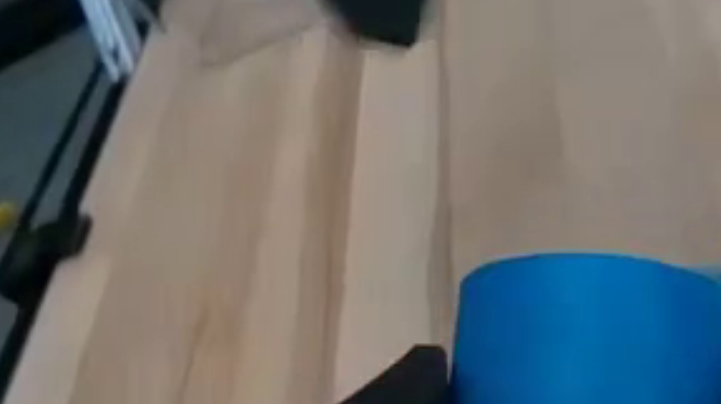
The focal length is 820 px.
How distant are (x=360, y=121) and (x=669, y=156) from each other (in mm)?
160

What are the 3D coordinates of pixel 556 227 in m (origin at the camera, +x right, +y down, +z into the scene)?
(0.068, 0.009, 0.275)

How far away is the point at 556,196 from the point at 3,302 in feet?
1.04

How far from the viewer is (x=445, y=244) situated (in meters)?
0.30

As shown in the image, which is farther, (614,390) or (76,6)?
(76,6)

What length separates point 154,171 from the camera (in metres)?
0.47

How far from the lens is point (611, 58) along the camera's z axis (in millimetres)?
314

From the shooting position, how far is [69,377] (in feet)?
1.27

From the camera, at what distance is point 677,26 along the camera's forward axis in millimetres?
303

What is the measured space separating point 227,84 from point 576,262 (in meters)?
0.41

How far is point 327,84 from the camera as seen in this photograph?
16.68 inches

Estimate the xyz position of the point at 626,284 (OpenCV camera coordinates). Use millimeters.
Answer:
(31, 10, 93)

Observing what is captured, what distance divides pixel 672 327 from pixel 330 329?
0.735ft

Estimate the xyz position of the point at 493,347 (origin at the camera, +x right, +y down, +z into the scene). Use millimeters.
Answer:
(16, 17, 96)

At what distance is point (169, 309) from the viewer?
0.37 metres

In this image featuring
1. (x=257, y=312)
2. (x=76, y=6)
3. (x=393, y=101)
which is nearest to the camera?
(x=257, y=312)

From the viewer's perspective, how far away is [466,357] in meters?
0.10

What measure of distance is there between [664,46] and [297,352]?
0.18m

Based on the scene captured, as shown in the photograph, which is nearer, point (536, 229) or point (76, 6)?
point (536, 229)

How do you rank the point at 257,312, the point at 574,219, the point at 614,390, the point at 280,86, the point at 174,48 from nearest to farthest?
the point at 614,390, the point at 574,219, the point at 257,312, the point at 280,86, the point at 174,48

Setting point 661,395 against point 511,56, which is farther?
point 511,56

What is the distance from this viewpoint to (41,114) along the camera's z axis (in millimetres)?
3129

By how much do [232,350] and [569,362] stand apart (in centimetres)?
25.7
